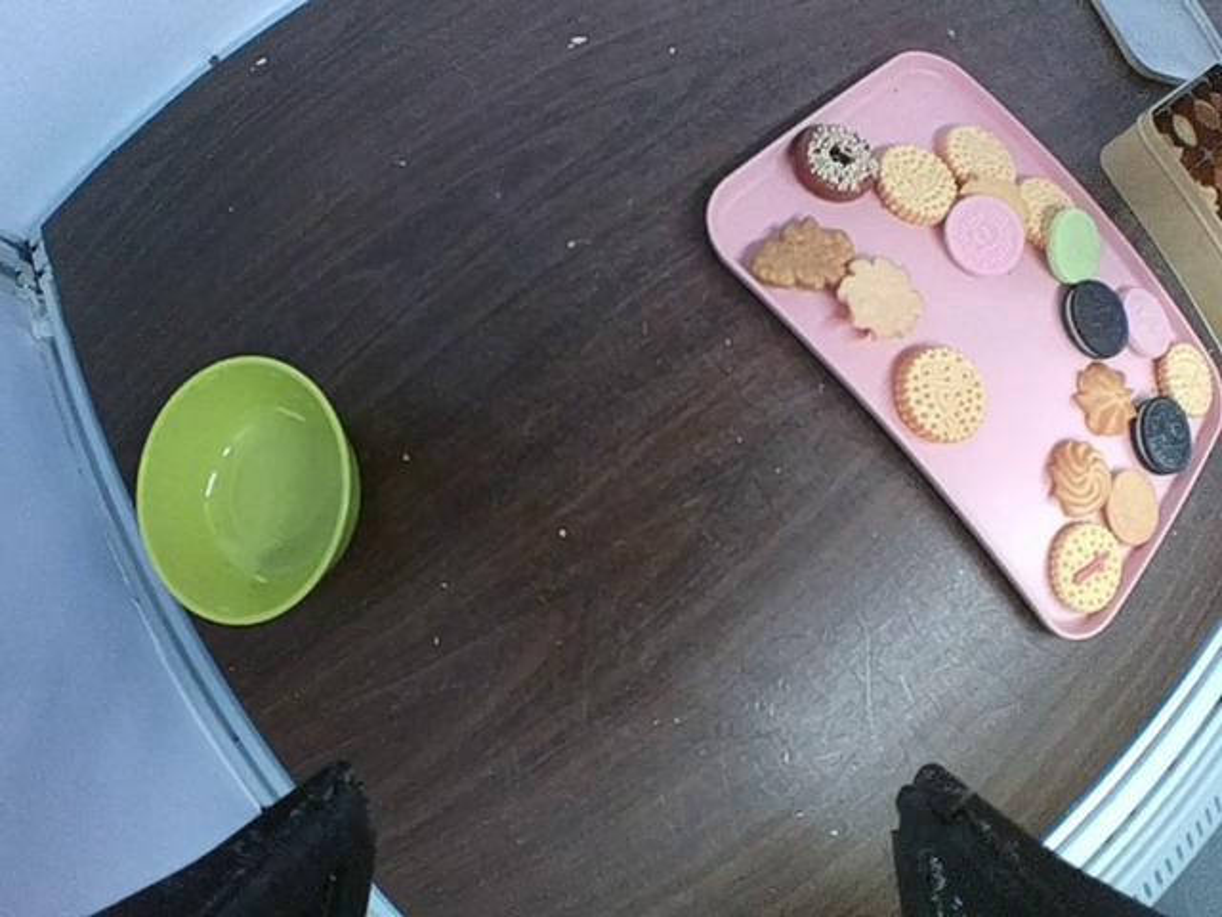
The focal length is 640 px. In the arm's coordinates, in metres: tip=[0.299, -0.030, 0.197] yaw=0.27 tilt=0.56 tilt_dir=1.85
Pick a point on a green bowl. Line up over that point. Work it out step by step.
Green bowl: at (249, 486)
Where the gripper would land: (636, 655)
Gap right in the image ≈ -0.187 m
Gap up in the image ≈ 0.073 m
Image right, in the arm's axes = (cos(yaw), sin(yaw)) = (cos(0.27), sin(0.27)) = (0.964, 0.267)
Image up, in the arm's axes = (-sin(yaw), cos(yaw)) = (-0.267, 0.964)
Move = gap right * image right + gap up * image up = -0.187 * (0.964, 0.267) + 0.073 * (-0.267, 0.964) = (-0.200, 0.020) m
New position = tip + move = (0.299, -0.030) + (-0.200, 0.020) = (0.099, -0.010) m
Length of the move = sqrt((-0.200)^2 + 0.020^2) = 0.201 m
Already lined up (within 0.02 m)? 0.201 >= 0.02, so no
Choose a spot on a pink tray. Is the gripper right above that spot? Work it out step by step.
Pink tray: at (1003, 319)
Where the gripper would land: (636, 655)
Gap right in the image ≈ 0.196 m
Gap up in the image ≈ 0.166 m
Image right, in the arm's axes = (cos(yaw), sin(yaw)) = (cos(0.27), sin(0.27)) = (0.964, 0.267)
Image up, in the arm's axes = (-sin(yaw), cos(yaw)) = (-0.267, 0.964)
Move = gap right * image right + gap up * image up = 0.196 * (0.964, 0.267) + 0.166 * (-0.267, 0.964) = (0.145, 0.212) m
New position = tip + move = (0.299, -0.030) + (0.145, 0.212) = (0.444, 0.182) m
Length of the move = sqrt(0.145^2 + 0.212^2) = 0.257 m
Lined up (within 0.02 m)? 0.257 >= 0.02, so no
